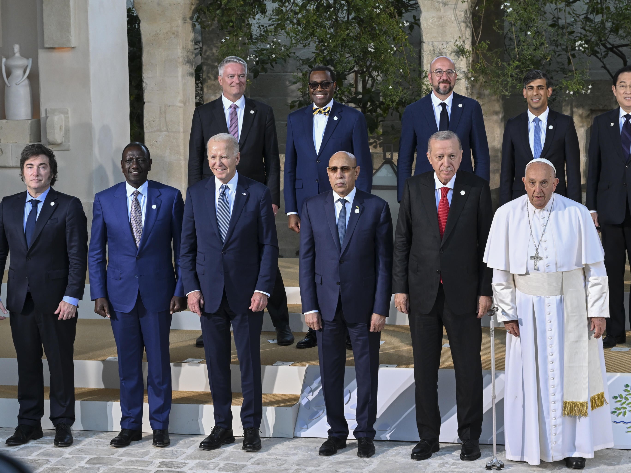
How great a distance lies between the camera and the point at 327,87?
969 cm

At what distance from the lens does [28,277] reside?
30.2ft

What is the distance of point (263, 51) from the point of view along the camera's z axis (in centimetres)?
1836

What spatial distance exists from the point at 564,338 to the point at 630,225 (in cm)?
219

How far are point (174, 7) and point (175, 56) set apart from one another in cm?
47

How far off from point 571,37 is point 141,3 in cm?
476

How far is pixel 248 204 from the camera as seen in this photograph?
8.93 m

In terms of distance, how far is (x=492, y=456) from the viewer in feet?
28.3

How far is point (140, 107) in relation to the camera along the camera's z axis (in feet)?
68.1

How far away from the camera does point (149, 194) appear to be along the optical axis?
30.1 feet

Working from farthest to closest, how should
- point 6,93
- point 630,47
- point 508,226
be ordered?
point 630,47 → point 6,93 → point 508,226

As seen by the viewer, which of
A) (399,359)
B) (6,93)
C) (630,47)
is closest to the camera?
(399,359)

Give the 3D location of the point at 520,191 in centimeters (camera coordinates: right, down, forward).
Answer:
(121, -27, 1012)

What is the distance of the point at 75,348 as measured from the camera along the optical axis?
11.3 meters

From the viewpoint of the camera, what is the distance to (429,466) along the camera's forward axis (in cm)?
840

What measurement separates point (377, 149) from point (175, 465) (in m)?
12.3

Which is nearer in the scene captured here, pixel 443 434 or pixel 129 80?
pixel 443 434

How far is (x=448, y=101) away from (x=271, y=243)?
1486mm

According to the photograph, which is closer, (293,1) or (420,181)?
(420,181)

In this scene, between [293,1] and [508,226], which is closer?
[508,226]

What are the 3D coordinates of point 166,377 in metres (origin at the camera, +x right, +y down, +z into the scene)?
(-0.80, 0.76, 9.22)

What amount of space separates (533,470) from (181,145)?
9.02 metres

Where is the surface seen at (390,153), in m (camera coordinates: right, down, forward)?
(0.86, -0.96, 19.73)
